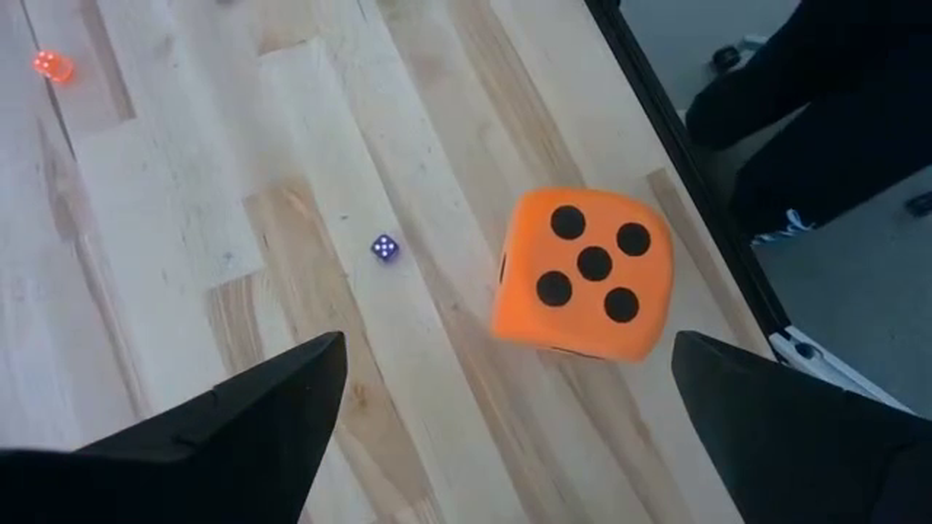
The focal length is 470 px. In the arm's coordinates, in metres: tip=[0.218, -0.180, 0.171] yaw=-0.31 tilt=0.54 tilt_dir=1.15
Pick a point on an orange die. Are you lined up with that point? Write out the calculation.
Orange die: at (587, 259)
Going straight down, the gripper lands at: (467, 353)
Offset right in the image ~ 0.052 m
Offset up in the image ~ 0.043 m
Image right, in the arm's axes = (cos(yaw), sin(yaw)) = (cos(-0.31), sin(-0.31)) = (0.952, -0.305)
Image up, in the arm's axes = (-sin(yaw), cos(yaw)) = (0.305, 0.952)
Move = offset right * image right + offset up * image up = 0.052 * (0.952, -0.305) + 0.043 * (0.305, 0.952) = (0.063, 0.025) m
Target = tip + move = (0.218, -0.180) + (0.063, 0.025) = (0.281, -0.155) m
Distance to move = sqrt(0.063**2 + 0.025**2) = 0.068 m
Lined up (within 0.02 m)? 0.068 >= 0.02, so no
